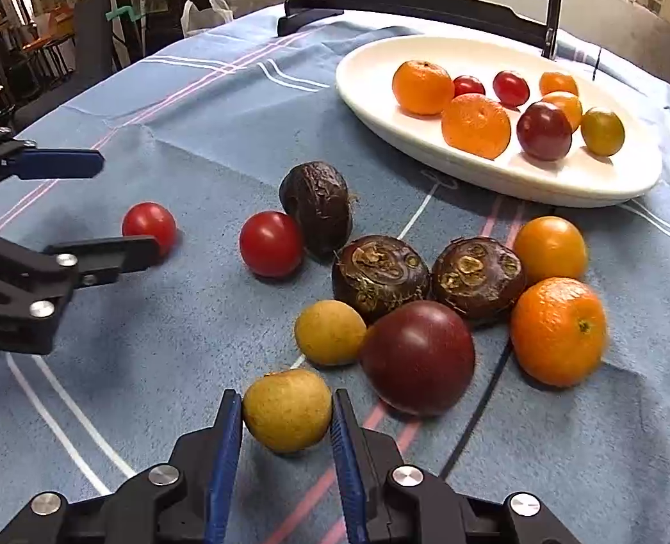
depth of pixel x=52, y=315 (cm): 10
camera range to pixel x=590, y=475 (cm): 11
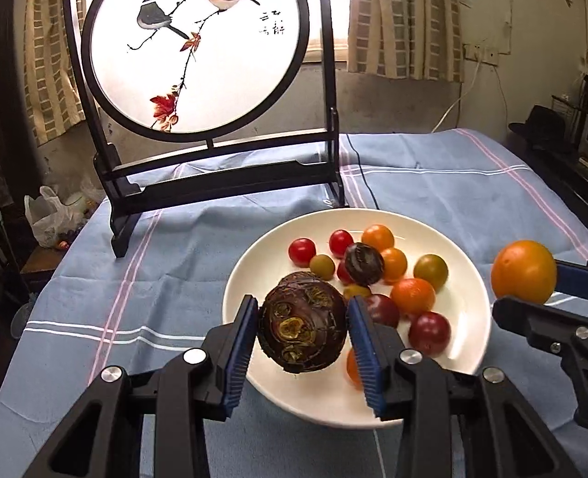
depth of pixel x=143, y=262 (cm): 35
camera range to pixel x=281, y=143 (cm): 37
